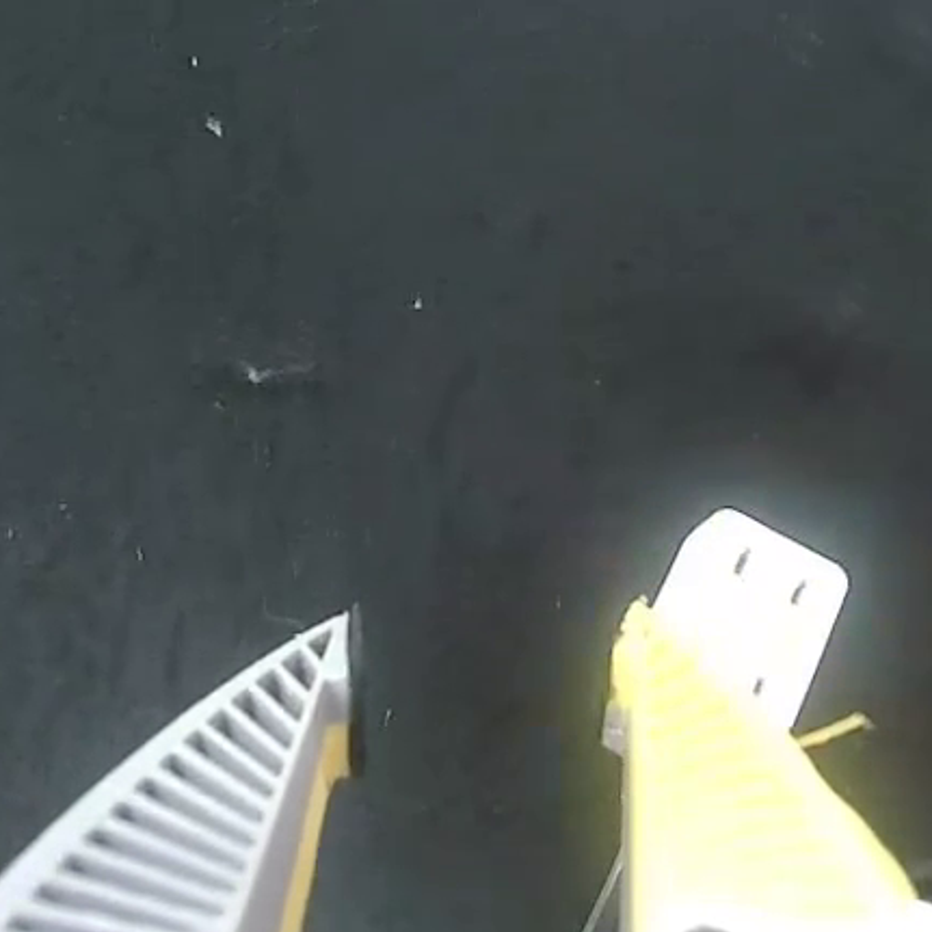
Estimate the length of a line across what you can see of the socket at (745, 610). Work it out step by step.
Real size ~ 3.1 cm
Edges: (669, 570), (822, 651)
Size in the image = sqrt((822 - 669)**2 + (651 - 570)**2) = 173 px
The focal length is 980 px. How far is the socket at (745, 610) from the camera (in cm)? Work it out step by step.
Distance from the camera = focal length * real size / size in the image = 980 * 3.1 / 173 = 17.6 cm
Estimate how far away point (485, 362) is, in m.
0.22
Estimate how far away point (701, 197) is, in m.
0.25
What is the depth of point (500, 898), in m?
0.18
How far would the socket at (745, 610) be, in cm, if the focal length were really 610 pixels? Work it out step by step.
Distance from the camera = focal length * real size / size in the image = 610 * 3.1 / 173 = 10.9 cm
